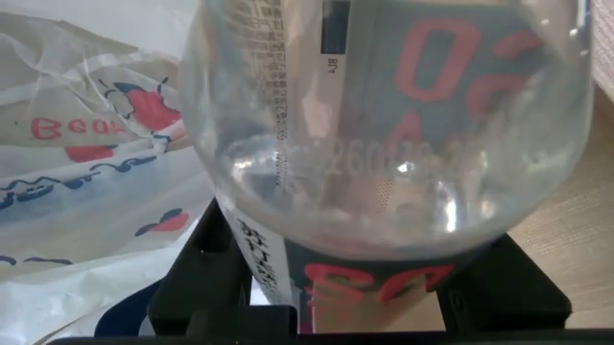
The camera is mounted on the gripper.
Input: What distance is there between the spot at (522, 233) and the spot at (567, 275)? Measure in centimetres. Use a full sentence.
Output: The 3D distance between the spot at (522, 233) and the spot at (567, 275) comes to 5.1 centimetres.
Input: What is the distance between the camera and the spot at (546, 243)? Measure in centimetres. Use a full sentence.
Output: Relative to the camera, the spot at (546, 243) sits at a depth of 30.1 centimetres.
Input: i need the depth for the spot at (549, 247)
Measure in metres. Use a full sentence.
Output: The range from the camera to the spot at (549, 247) is 0.300 metres.
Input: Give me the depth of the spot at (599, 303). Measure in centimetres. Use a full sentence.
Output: The distance from the camera to the spot at (599, 303) is 28.6 centimetres.
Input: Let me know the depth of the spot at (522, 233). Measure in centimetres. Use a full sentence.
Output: In camera coordinates, the spot at (522, 233) has a depth of 31.6 centimetres.
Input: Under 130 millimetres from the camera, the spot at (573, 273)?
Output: no
